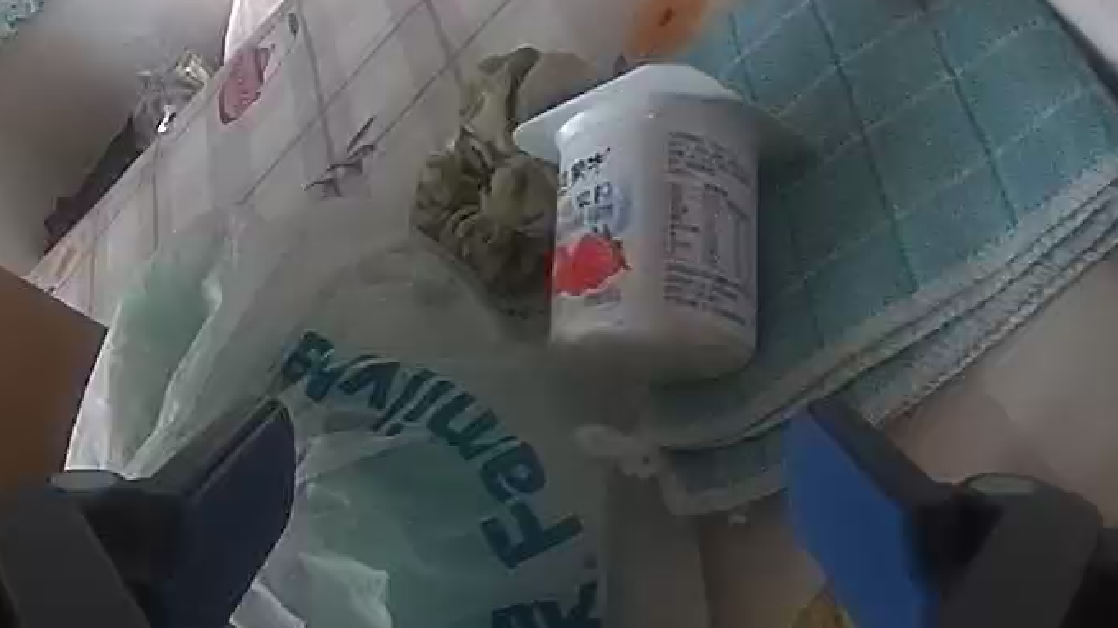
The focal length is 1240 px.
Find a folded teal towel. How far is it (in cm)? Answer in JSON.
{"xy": [947, 150], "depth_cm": 28.1}
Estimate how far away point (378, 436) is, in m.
0.272
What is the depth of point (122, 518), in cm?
9.5
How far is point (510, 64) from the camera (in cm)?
41.2
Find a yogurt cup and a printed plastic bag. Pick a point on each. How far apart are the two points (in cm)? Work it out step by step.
Yogurt cup: at (660, 198), depth ~ 29.4 cm
Printed plastic bag: at (452, 449), depth ~ 27.0 cm
Gap across the image ~ 7.3 cm
Depth gap = 29.4 - 27.0 = 2.4 cm
Total distance = sqrt(gap across the image**2 + depth gap**2) = sqrt(7.3**2 + 2.4**2) = 7.7 cm
